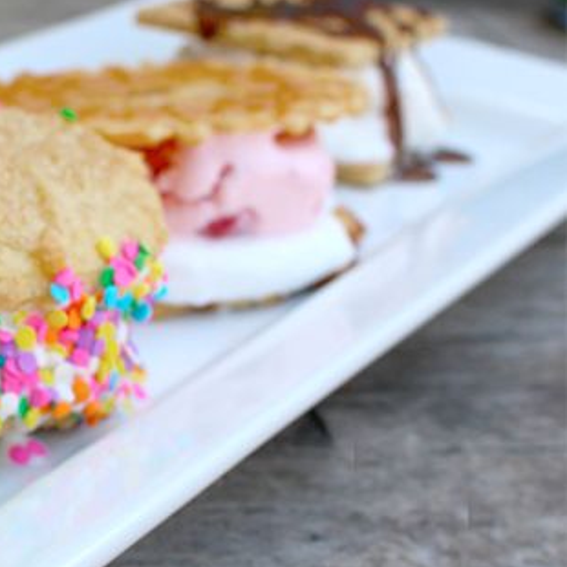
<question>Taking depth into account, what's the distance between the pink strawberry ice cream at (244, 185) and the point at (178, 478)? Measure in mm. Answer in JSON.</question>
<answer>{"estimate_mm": 124}</answer>
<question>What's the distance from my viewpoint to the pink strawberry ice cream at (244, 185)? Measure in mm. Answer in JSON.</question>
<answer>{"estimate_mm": 645}</answer>
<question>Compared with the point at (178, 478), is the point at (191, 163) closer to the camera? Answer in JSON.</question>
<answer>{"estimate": false}</answer>
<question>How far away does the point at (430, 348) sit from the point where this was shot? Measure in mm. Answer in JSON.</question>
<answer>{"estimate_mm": 652}</answer>
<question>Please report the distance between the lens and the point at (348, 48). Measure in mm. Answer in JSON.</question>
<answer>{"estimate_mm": 696}</answer>
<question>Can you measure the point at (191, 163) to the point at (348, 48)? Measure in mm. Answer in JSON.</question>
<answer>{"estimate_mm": 72}</answer>
